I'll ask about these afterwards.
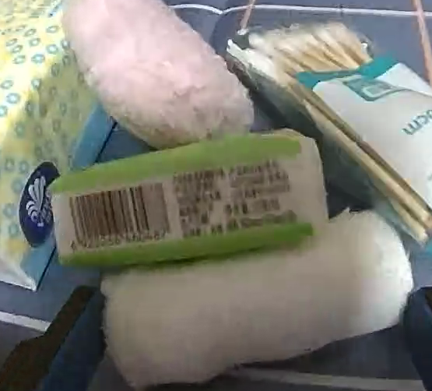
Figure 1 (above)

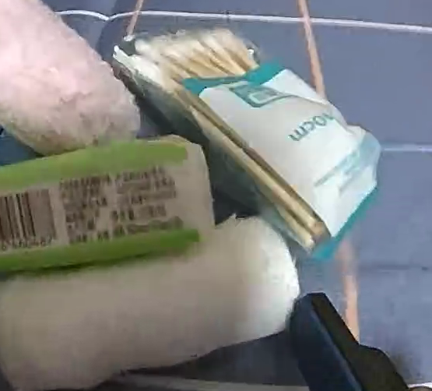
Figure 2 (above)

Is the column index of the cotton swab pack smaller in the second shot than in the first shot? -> Yes.
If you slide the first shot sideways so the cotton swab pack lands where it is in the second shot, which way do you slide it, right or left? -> Left.
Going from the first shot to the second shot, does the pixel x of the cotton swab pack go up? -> No.
